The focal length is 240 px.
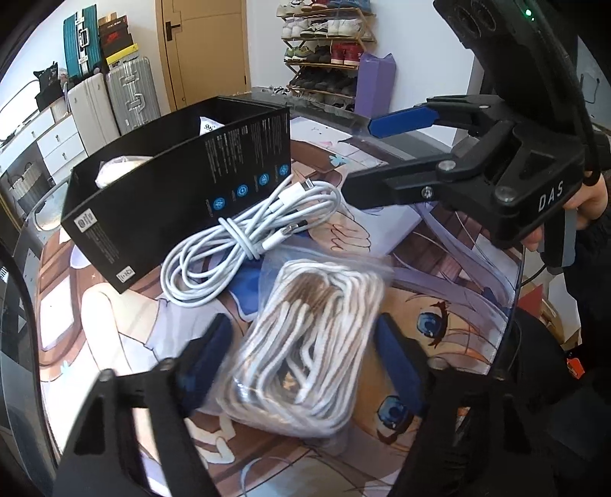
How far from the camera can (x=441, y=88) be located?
96.3 cm

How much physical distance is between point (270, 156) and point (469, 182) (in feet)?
0.475

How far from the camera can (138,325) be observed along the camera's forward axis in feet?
0.417

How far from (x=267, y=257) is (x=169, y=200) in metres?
0.077

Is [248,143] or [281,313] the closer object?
[281,313]

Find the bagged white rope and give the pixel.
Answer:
(305,355)

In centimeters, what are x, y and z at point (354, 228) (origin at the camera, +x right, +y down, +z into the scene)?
(4.0, -2.1, 18.6)

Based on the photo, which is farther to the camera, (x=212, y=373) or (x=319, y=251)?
(x=319, y=251)

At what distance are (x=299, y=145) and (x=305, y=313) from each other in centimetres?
24.1

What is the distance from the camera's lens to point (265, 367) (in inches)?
3.77

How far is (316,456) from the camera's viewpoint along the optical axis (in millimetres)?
85

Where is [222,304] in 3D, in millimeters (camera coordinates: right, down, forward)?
(-53, 32, 142)

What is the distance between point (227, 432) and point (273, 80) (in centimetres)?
255.4

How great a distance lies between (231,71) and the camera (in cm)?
182.1

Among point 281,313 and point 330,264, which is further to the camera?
point 330,264

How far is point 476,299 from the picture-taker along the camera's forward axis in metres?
0.142

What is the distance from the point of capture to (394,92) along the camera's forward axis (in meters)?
1.206

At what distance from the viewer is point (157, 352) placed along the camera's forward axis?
11.7 cm
